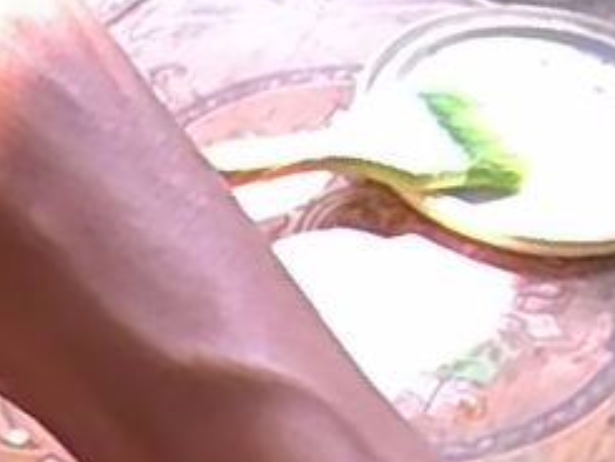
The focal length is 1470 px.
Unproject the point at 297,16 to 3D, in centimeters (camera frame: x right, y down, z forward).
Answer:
(-0.5, -11.5, 79.5)

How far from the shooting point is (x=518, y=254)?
0.67 m

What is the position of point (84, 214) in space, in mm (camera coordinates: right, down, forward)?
(-33, -2, 219)

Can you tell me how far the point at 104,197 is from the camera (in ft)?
0.73

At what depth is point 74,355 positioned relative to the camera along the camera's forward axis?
0.21 m

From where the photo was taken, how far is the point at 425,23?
804mm

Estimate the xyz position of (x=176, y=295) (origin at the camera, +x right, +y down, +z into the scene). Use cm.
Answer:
(-1.9, 0.9, 21.2)

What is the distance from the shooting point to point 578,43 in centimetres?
79.1

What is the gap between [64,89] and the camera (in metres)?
0.23

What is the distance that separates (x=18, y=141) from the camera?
0.23 metres

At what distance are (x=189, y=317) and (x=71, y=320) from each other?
0.02m

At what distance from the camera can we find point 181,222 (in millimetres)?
223

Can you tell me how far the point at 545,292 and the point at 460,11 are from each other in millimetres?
207

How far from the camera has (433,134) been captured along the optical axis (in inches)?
28.19
